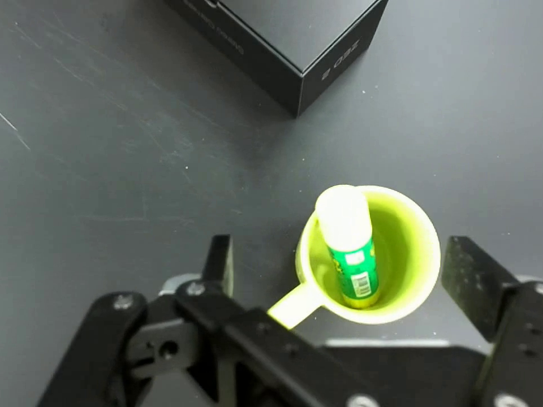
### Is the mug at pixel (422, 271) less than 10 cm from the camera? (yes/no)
no

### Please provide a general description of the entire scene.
A yellow-green mug stands on a dark grey surface, holding a small green tube with a white cap. A black box with pale lettering is partly visible at the top of the view. The black jaws of a gripper extend into the view from the bottom, on either side of the mug.

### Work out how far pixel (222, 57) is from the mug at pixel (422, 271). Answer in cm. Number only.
26.0

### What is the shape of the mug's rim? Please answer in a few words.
Round, roughly circular.

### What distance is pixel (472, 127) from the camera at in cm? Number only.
37.6

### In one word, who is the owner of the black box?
Unknown

